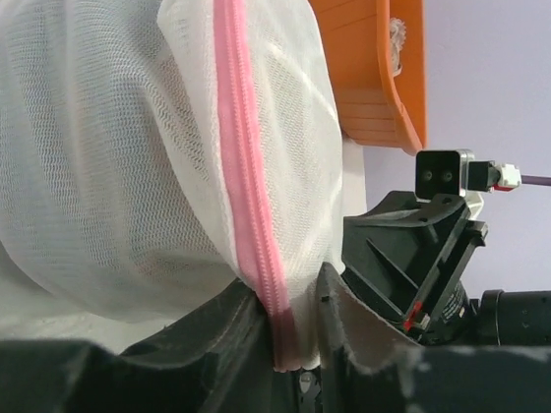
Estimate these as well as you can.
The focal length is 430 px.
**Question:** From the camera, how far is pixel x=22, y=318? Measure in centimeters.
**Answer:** 18.9 cm

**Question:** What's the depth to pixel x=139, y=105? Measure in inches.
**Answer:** 4.8 in

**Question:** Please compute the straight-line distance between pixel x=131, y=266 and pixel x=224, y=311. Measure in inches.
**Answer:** 2.1 in

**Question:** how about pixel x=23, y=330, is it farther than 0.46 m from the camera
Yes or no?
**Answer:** no

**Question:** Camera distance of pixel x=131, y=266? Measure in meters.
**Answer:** 0.138 m

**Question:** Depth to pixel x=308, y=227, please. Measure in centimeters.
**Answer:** 12.6 cm

